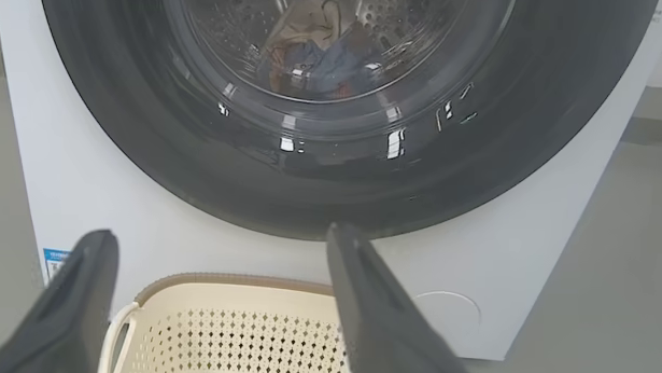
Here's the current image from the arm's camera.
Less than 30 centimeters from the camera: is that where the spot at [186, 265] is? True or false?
False
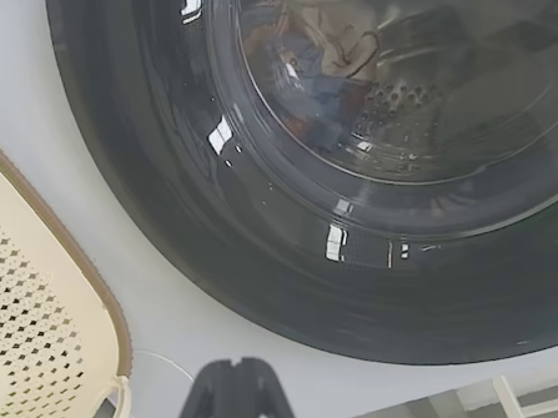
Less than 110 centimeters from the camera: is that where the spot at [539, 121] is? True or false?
True
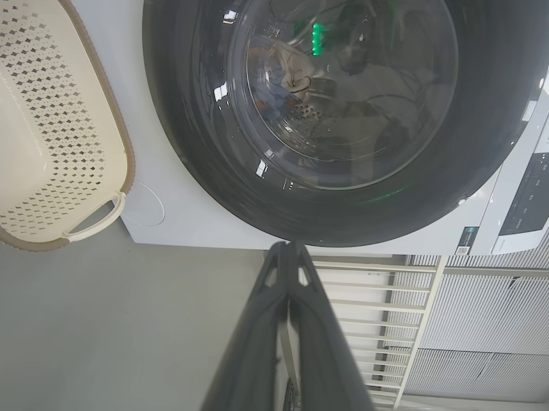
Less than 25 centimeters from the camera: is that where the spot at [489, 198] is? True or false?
False
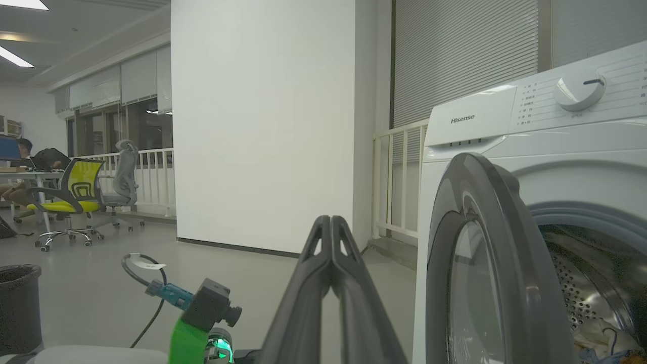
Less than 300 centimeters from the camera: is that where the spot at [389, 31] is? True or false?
True
